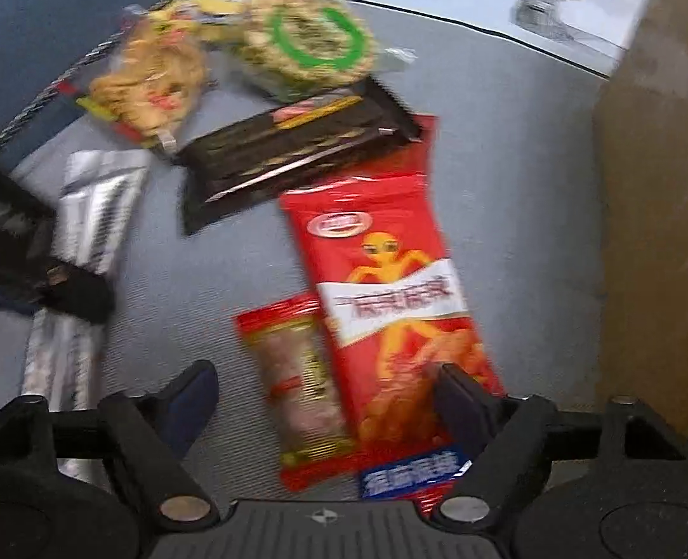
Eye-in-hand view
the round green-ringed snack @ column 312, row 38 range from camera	237 millimeters
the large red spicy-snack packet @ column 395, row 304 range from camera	176 millimeters
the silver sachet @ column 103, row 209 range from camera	184 millimeters
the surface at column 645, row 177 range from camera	178 millimeters
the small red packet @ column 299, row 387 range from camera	161 millimeters
